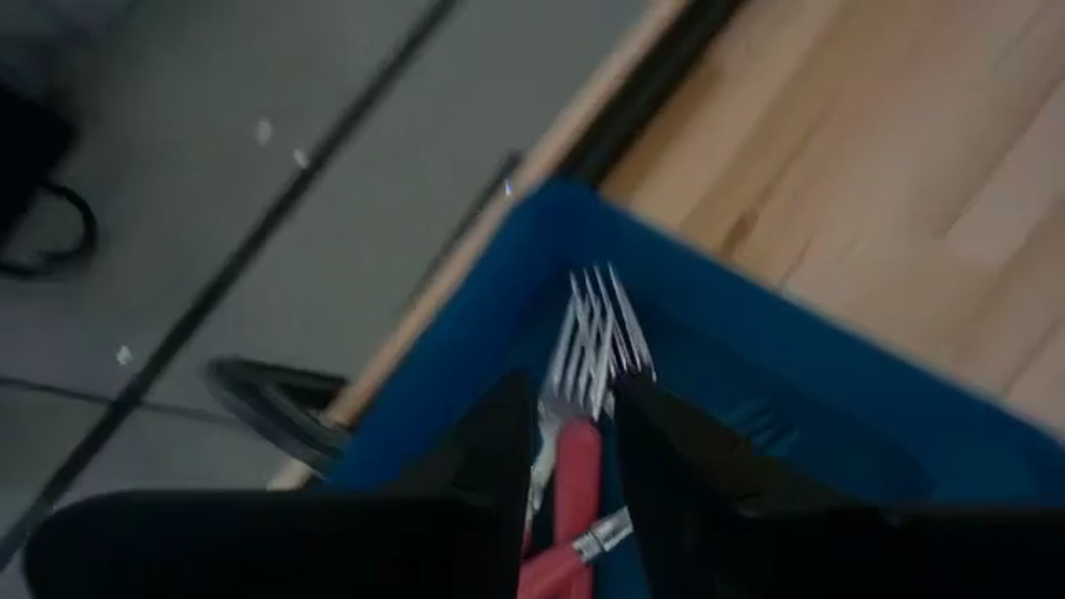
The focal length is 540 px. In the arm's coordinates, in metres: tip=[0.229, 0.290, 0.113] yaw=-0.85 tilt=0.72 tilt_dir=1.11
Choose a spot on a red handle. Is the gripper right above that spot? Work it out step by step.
Red handle: at (571, 475)
Going straight down, the gripper lands at: (655, 437)
Offset right in the image ≈ -0.033 m
Offset up in the image ≈ -0.015 m
Image right, in the arm's axes = (cos(yaw), sin(yaw)) = (cos(-0.85), sin(-0.85)) = (0.660, -0.751)
Image up, in the arm's axes = (-sin(yaw), cos(yaw)) = (0.751, 0.660)
Move = offset right × image right + offset up × image up = -0.033 × (0.660, -0.751) + (-0.015) × (0.751, 0.660) = (-0.033, 0.015) m
Target = tip + move = (0.229, 0.290) + (-0.033, 0.015) = (0.196, 0.305) m
Distance to move = √((-0.033)² + 0.015²) = 0.036 m
Lined up (within 0.02 m)? 0.036 ≥ 0.02, so no
